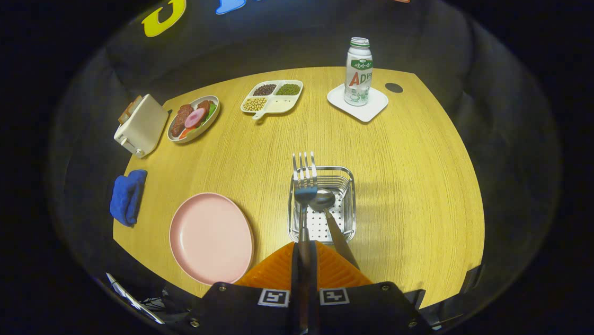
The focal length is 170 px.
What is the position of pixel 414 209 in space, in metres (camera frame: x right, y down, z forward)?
(0.199, 0.080, 0.240)

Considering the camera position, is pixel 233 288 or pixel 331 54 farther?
pixel 331 54

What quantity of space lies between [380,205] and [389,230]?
0.051m

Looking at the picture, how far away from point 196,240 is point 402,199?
395 mm

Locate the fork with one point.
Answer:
[304,176]

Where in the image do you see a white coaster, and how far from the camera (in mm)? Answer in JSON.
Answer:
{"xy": [375, 110], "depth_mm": 362}

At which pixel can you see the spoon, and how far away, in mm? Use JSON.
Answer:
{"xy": [323, 200], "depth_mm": 256}

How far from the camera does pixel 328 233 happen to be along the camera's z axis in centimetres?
25.1

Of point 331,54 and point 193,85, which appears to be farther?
point 193,85

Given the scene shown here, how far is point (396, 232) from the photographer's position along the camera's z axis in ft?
0.750

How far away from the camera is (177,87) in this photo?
60.1cm

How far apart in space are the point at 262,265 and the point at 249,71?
702 millimetres

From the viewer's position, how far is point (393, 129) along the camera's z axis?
33.2cm

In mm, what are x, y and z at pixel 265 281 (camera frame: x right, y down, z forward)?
(-19, 75, 78)

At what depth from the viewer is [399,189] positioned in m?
0.265

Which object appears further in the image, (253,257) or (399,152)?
(399,152)

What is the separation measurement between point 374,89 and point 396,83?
0.116 m

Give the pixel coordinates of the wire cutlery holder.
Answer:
(348, 200)

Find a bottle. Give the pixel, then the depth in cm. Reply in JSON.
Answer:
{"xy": [358, 71], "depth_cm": 29.4}

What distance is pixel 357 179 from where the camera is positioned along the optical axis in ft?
0.956

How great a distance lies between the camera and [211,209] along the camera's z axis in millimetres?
299

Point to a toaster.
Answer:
[140,125]

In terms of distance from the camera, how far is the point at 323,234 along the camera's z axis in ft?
0.827
